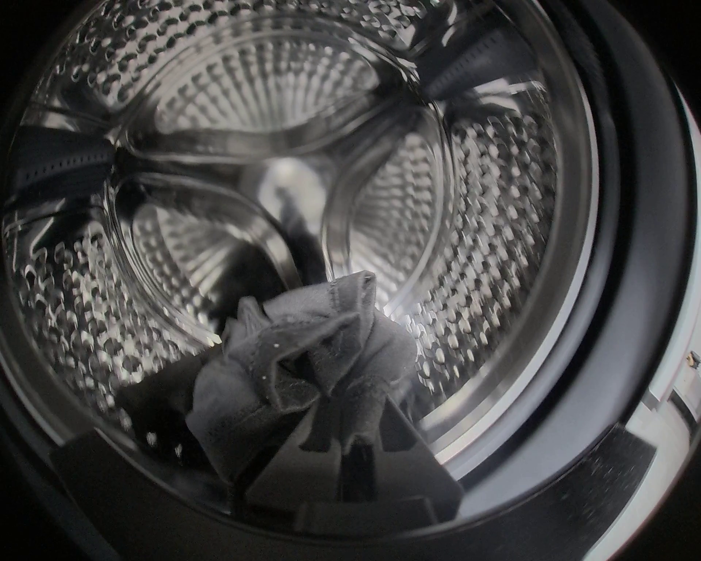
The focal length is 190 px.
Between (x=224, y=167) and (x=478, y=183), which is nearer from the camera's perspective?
(x=224, y=167)

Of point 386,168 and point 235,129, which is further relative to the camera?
point 386,168

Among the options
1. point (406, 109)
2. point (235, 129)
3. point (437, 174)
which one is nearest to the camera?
point (235, 129)

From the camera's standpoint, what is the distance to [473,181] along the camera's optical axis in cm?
20.9

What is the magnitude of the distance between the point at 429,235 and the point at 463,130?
162 mm

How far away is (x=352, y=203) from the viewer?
0.717ft

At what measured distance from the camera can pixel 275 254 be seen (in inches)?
8.25

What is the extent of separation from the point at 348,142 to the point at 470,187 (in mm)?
172

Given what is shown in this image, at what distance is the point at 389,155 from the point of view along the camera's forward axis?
0.685ft

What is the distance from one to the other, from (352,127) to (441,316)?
0.870ft

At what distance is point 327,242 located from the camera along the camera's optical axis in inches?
8.65

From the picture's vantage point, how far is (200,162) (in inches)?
5.95

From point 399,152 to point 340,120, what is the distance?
86 millimetres

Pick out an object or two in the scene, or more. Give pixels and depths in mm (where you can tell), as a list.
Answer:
- steel drum [292, 147]: 174 mm
- bunched dark grey cloth [306, 358]

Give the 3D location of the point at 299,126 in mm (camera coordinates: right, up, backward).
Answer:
(-54, 165, -166)

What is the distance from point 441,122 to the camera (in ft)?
0.67

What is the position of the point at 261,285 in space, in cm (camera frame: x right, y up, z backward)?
(-11.5, -0.7, -23.3)

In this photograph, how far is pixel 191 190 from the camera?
0.530 feet
